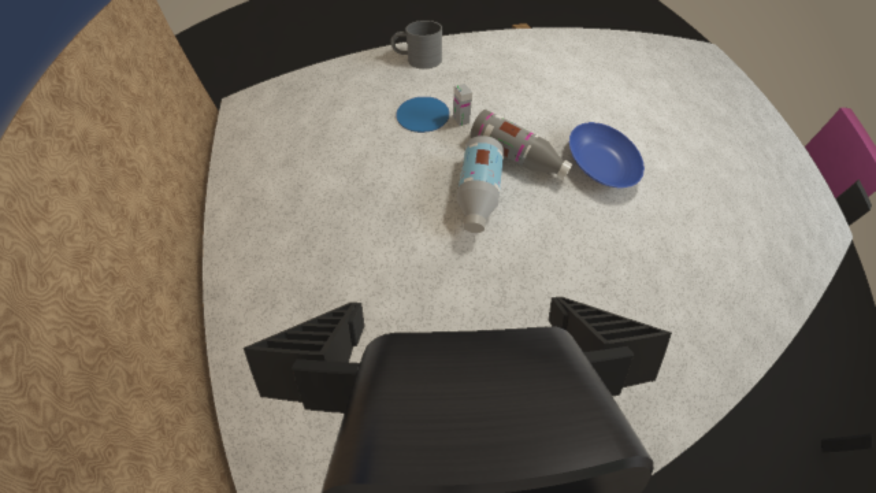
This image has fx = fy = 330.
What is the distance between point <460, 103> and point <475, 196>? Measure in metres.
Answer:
0.193
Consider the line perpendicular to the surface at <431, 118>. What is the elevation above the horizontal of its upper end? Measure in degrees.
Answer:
90
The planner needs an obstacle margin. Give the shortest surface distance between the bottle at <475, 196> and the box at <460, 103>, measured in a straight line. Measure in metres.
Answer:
0.078
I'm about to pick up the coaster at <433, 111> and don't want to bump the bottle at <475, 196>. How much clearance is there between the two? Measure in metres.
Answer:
0.087
